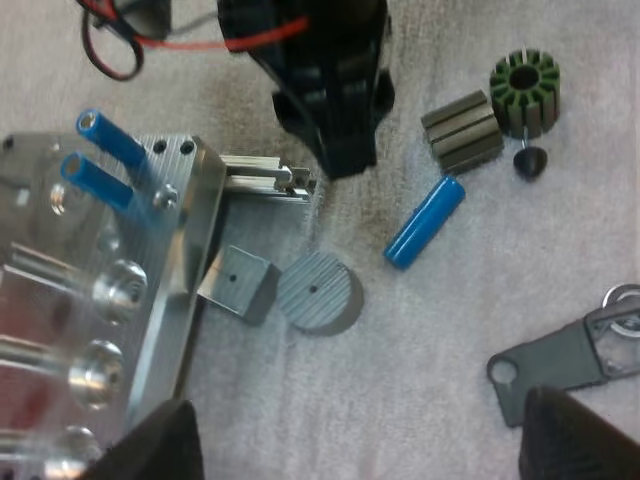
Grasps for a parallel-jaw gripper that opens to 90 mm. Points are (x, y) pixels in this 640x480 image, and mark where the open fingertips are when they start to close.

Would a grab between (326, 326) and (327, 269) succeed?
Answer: No

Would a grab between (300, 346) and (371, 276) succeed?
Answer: Yes

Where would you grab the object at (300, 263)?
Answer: [[293, 343], [356, 254]]

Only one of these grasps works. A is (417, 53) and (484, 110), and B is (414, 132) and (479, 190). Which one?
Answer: B

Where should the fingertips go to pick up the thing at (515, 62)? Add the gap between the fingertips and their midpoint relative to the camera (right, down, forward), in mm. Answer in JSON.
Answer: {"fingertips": [[430, 103], [514, 175]], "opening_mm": 79, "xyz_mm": [89, -73, 396]}

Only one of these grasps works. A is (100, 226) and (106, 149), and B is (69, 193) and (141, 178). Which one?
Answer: B

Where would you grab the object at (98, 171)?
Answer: [[75, 195], [134, 177]]

